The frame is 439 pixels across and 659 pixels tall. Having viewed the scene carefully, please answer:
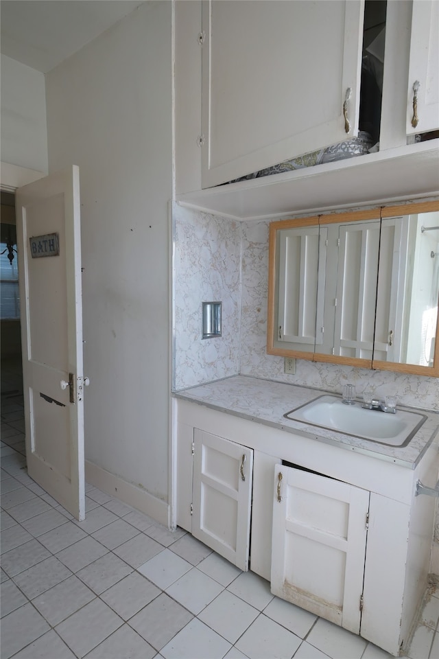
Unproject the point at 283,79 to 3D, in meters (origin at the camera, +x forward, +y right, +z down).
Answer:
(1.30, 0.23, -0.89)

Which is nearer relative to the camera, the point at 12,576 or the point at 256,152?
the point at 256,152

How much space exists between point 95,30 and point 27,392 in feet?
7.35

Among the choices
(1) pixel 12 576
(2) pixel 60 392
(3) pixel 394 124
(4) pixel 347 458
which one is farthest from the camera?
(2) pixel 60 392

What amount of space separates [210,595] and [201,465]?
53cm

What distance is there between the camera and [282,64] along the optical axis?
130cm

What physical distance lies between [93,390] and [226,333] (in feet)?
3.17

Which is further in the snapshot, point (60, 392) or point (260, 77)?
point (60, 392)

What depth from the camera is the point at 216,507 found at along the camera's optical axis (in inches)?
70.4

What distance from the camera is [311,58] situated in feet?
3.98

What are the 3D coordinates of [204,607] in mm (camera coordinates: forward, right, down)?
(1507, -61, 1145)

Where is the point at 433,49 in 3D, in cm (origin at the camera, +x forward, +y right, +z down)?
(101, 59, -77)

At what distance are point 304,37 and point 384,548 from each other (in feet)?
5.75

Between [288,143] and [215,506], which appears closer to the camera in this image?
[288,143]

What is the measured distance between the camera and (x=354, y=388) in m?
1.84

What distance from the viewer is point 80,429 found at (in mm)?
2012

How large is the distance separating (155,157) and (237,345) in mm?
1165

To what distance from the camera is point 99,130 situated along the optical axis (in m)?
2.16

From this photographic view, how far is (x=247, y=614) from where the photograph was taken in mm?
1478

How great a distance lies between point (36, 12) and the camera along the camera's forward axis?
184cm

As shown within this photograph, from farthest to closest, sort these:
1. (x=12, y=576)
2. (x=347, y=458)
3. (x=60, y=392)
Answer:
(x=60, y=392)
(x=12, y=576)
(x=347, y=458)

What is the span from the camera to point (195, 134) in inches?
66.7

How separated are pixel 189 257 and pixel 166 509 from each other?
4.53 feet
